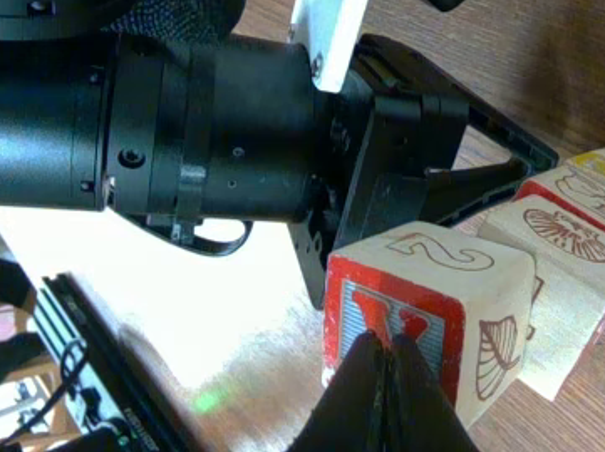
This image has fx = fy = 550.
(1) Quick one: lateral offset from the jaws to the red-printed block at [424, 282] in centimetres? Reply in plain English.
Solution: That's 0.7 cm right.
